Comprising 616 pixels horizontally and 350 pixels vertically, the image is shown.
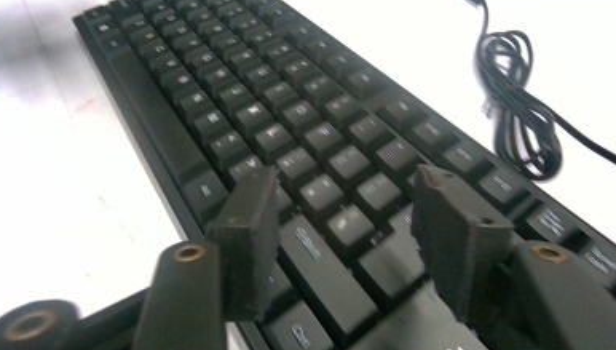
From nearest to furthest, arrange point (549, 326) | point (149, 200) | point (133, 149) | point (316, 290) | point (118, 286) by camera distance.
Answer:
point (549, 326)
point (316, 290)
point (118, 286)
point (149, 200)
point (133, 149)

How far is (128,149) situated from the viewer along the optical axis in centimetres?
19.1

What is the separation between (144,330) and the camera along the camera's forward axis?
52mm

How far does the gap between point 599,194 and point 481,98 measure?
0.253 ft

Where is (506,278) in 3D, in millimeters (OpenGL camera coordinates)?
(40, -21, -68)

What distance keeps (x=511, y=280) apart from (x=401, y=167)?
0.084 meters

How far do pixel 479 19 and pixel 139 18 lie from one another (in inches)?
9.43

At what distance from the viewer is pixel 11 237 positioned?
0.163 m

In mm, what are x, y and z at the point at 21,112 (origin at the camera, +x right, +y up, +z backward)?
(-175, 38, -214)

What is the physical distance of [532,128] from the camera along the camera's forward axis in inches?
6.56

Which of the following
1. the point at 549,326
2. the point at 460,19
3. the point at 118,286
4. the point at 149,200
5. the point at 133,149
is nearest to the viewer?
the point at 549,326

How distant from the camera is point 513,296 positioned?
0.216 ft

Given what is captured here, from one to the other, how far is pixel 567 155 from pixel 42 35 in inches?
14.04

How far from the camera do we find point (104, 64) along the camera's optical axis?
0.705 feet

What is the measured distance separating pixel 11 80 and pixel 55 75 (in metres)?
0.028

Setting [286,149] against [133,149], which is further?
[133,149]

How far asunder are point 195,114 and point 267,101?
37 millimetres

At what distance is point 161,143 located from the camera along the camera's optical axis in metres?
0.169

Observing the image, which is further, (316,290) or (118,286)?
(118,286)

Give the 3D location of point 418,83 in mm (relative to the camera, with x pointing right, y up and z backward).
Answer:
(68, 56, -211)

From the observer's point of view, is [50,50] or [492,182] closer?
[492,182]

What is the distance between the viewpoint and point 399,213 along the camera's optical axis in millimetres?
137

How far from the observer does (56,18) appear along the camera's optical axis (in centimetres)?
27.7
